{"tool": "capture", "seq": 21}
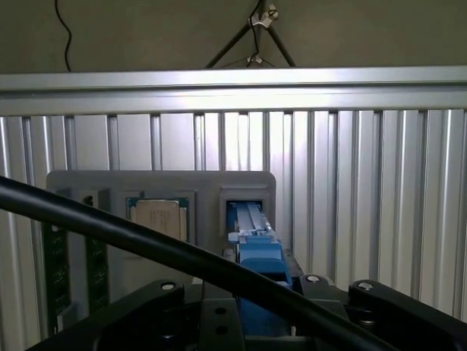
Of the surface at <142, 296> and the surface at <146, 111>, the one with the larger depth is the surface at <146, 111>.
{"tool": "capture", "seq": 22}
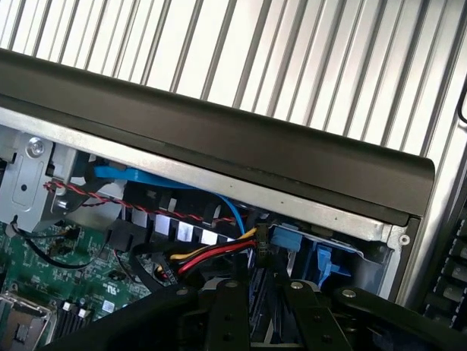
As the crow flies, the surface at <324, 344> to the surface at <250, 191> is 4 inches.
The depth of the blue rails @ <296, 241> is 6 inches.
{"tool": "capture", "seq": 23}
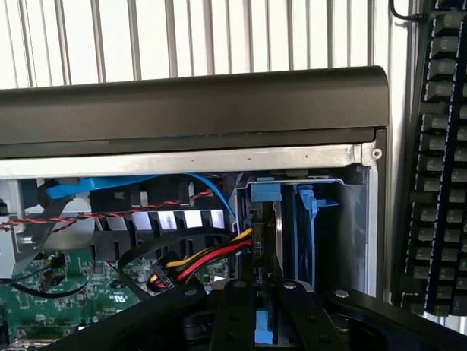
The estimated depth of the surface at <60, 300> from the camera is 13 inches.
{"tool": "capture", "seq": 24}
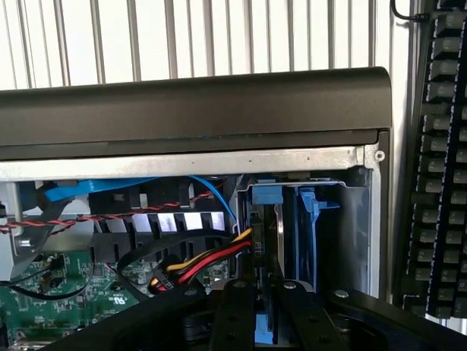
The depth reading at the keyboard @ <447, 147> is 11 inches.
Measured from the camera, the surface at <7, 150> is 6 inches away.
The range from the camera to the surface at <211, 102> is 6 inches.
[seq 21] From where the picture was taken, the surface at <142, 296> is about 4 inches away.
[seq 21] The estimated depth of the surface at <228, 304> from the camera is 3 inches.
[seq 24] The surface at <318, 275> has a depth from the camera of 8 inches.
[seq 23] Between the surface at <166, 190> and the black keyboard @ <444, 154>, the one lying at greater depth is the black keyboard @ <444, 154>.
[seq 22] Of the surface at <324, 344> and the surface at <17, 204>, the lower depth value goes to the surface at <324, 344>.
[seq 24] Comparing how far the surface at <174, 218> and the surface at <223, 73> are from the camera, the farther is the surface at <223, 73>.
